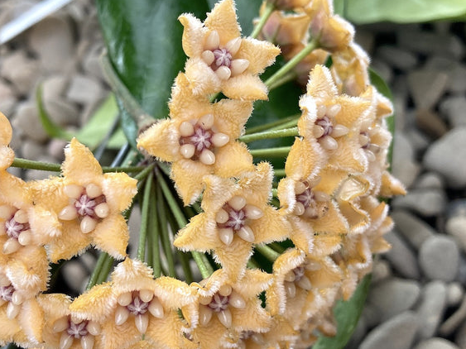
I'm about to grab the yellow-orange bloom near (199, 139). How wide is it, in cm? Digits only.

1.9

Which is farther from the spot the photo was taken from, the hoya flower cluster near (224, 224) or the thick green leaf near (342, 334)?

thick green leaf

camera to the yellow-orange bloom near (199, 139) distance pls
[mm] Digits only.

171

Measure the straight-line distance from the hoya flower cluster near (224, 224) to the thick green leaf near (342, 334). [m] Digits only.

0.070

